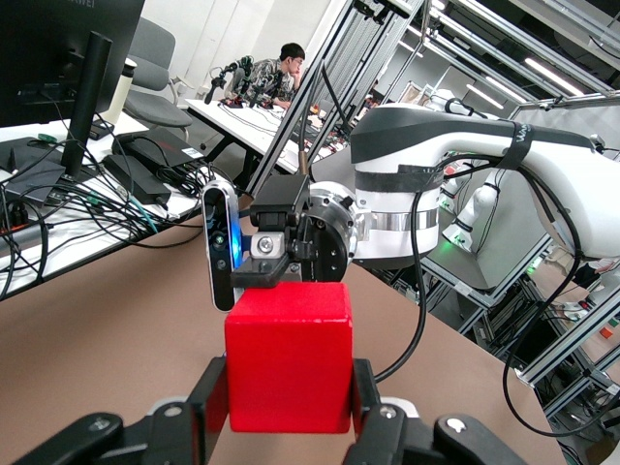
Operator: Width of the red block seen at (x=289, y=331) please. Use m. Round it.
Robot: 0.05 m.
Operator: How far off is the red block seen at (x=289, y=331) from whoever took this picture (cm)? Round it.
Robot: 14 cm.
